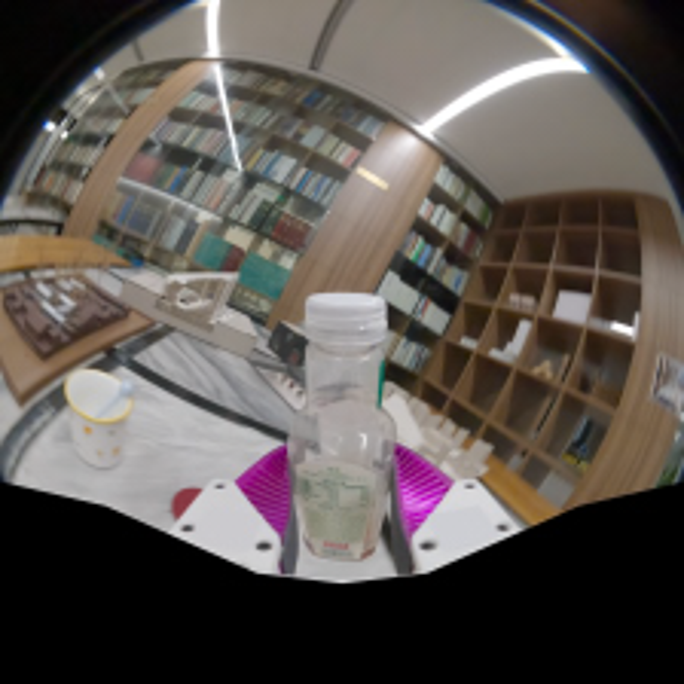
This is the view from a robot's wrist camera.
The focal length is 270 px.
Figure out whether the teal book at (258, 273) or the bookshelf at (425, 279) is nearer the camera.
teal book
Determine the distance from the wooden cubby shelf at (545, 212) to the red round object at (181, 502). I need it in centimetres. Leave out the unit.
372.8
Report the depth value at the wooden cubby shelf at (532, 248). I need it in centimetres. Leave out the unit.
225.4
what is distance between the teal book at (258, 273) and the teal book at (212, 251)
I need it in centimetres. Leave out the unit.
47.3
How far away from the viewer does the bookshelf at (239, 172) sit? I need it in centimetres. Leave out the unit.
194.0
